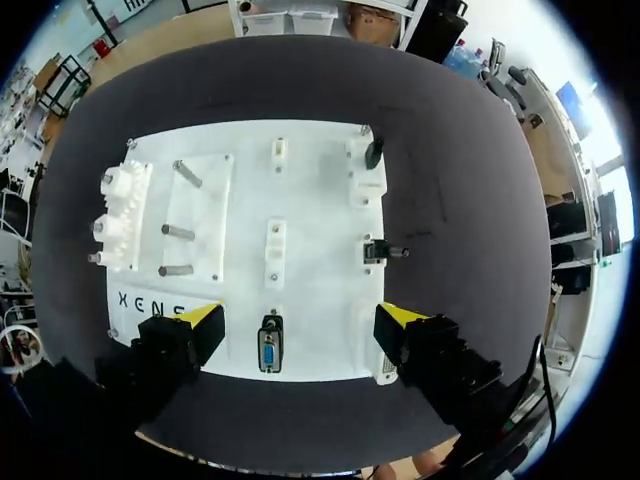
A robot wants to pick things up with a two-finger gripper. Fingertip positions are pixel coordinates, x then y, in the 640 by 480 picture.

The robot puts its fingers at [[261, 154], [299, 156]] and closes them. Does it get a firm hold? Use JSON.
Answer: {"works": true}

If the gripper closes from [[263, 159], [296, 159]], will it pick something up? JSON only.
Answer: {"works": true}

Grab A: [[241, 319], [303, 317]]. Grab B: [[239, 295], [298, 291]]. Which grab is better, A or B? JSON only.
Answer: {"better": "A", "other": "misses"}

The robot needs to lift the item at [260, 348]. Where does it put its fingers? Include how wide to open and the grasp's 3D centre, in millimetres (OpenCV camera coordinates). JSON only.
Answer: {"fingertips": [[249, 336], [296, 338]], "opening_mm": 36, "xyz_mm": [-27, 80, 148]}

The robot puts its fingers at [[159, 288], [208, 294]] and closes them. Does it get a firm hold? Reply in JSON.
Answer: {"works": false, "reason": "off_balance"}

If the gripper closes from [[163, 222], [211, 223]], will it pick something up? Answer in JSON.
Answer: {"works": true}

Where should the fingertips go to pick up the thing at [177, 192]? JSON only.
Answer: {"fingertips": [[147, 238], [233, 200]]}

